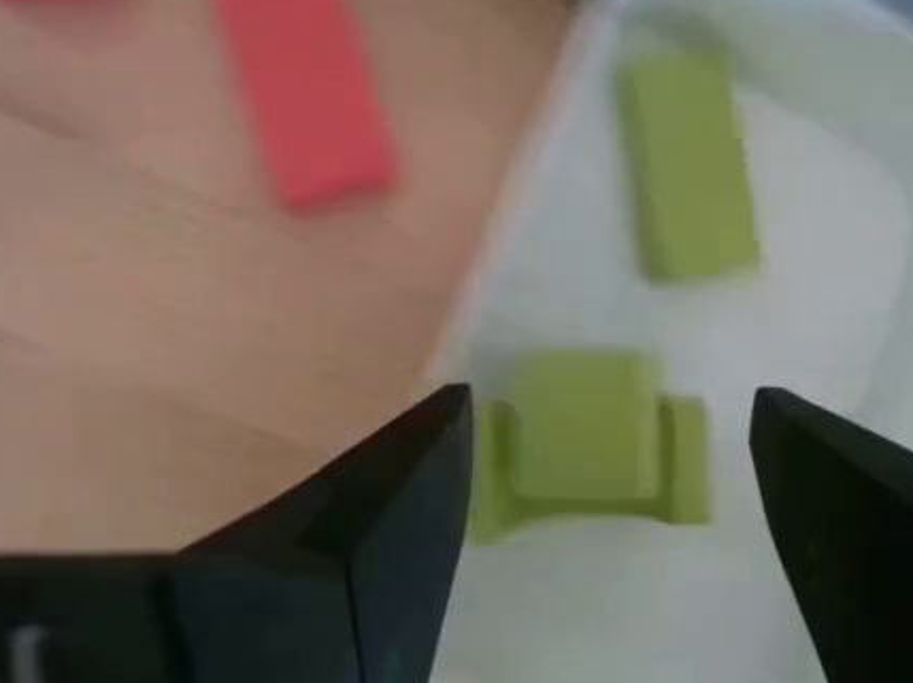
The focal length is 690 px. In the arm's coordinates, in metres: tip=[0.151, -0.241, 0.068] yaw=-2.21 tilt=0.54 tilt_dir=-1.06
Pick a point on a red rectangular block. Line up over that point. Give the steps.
Red rectangular block: pixel (303, 73)
Going straight down, the gripper lands at: (564, 426)
Gap right in the picture ~ -0.058 m
Gap up in the picture ~ 0.086 m
Picture right, in the arm's axes = (cos(yaw), sin(yaw)) = (cos(-2.21), sin(-2.21)) = (-0.597, -0.803)
Picture up, in the arm's axes = (-sin(yaw), cos(yaw)) = (0.803, -0.597)
Move = gap right * picture right + gap up * picture up = -0.058 * (-0.597, -0.803) + 0.086 * (0.803, -0.597) = (0.104, -0.005) m
Target = tip + move = (0.151, -0.241) + (0.104, -0.005) = (0.255, -0.246) m
Distance to move = sqrt(0.104**2 + (-0.005)**2) = 0.104 m
Already lined up (within 0.02 m)? 0.104 >= 0.02, so no
